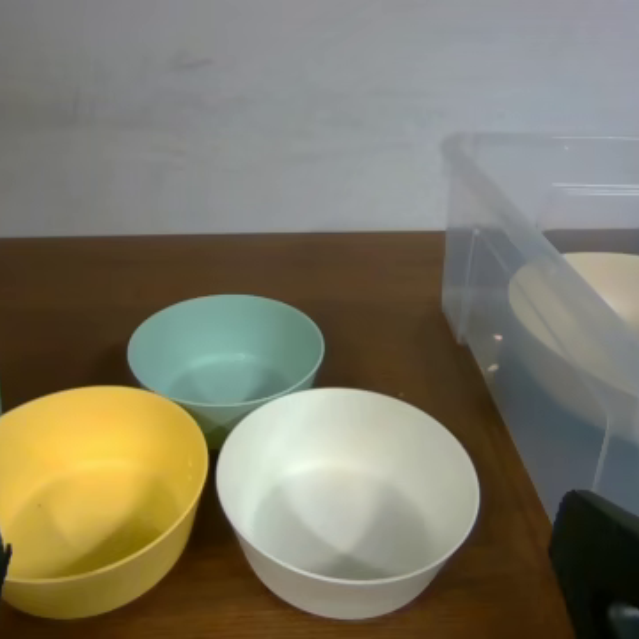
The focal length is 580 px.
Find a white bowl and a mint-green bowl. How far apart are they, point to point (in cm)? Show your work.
White bowl: pixel (347, 481), depth ~ 31.8 cm
Mint-green bowl: pixel (229, 348), depth ~ 41.6 cm
Difference in the image plane ~ 10.1 cm
Depth difference = 41.6 - 31.8 = 9.8 cm
Total distance = sqrt(difference in the image plane**2 + depth difference**2) = sqrt(10.1**2 + 9.8**2) = 14.1 cm
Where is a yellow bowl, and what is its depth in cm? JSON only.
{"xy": [87, 462], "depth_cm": 32.2}
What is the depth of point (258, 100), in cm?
55.4
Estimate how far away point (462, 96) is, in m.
0.56
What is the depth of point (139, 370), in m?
0.34
